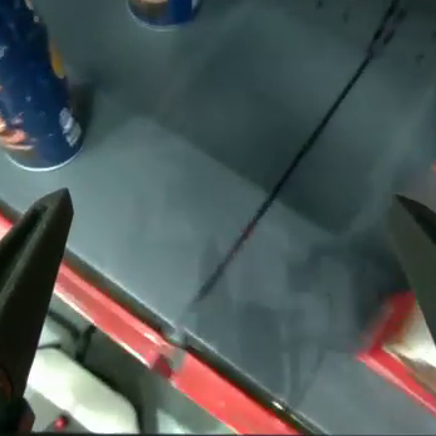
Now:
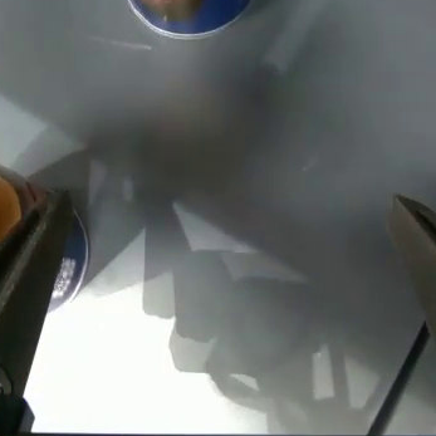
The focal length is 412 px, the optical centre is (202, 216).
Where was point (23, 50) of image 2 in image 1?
[56, 32]
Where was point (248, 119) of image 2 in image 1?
[191, 80]
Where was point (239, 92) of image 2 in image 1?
[187, 65]
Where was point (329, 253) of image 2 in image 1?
[232, 156]
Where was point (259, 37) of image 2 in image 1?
[203, 36]
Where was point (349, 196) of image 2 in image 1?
[248, 127]
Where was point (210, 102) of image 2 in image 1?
[169, 69]
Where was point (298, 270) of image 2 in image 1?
[212, 164]
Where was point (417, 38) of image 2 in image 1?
[297, 44]
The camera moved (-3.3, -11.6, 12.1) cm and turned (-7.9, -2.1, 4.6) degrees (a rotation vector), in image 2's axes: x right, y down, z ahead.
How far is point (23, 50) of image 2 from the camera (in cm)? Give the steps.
In image 1: (56, 32)
Lens distortion: small
Without the rotation = (56, 32) rotated by (7.9, 2.1, -4.6) degrees = (45, -25)
Shift in y = -25 − 50 = -75 px
Pixels from centre = -25 − 216 = -241 px
Depth = (focal length × move down − pixels from centre × move ahead) / shift = (412 × (-11.6) − (-241) × 12.1) / (-75) = (-4779.2 − (-2916.1)) / (-75) = -1863.1 / (-75) = 24.8 cm
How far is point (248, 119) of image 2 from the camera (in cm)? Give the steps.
In image 1: (191, 80)
Lens distortion: small
Without the rotation = (191, 80) rotated by (7.9, 2.1, -4.6) degrees = (192, 15)
Shift in y = 15 − 119 = -104 px
Pixels from centre = 15 − 216 = -201 px
Depth = (focal length × move down − pixels from centre × move ahead) / shift = (412 × (-11.6) − (-201) × 12.1) / (-104) = (-4779.2 − (-2432.1)) / (-104) = -2347.1 / (-104) = 22.6 cm
